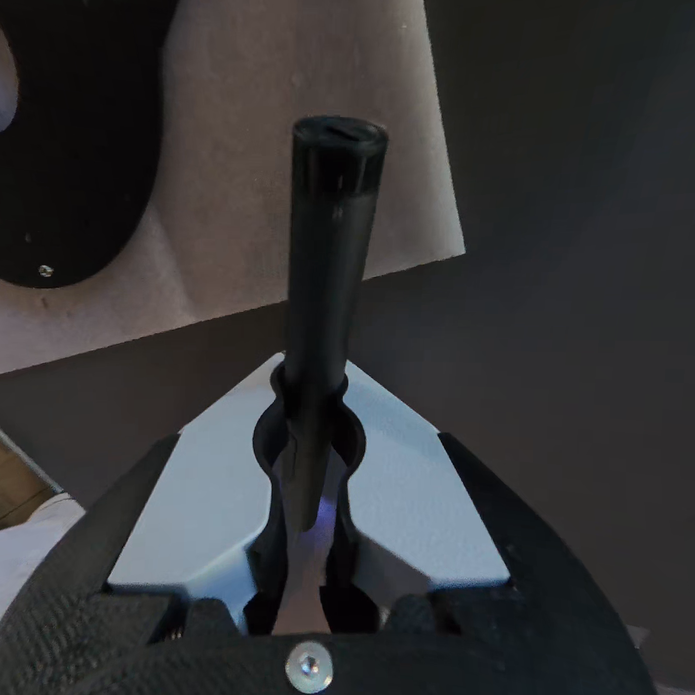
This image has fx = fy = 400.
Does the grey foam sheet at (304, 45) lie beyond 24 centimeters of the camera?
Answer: No
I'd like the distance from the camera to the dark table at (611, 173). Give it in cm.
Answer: 12
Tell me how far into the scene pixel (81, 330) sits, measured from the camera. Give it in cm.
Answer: 19
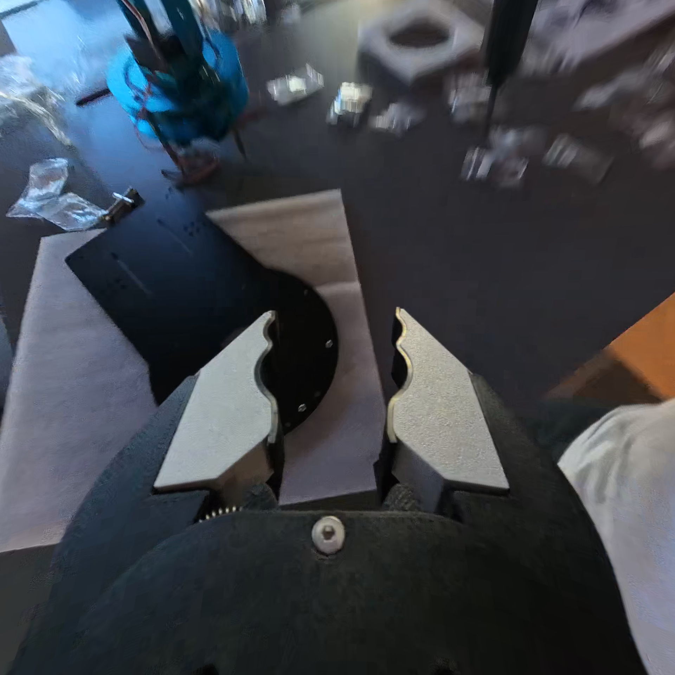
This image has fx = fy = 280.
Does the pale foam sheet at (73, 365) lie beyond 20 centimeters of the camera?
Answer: Yes
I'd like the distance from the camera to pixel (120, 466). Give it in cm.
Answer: 7
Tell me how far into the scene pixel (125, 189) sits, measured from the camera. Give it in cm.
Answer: 31
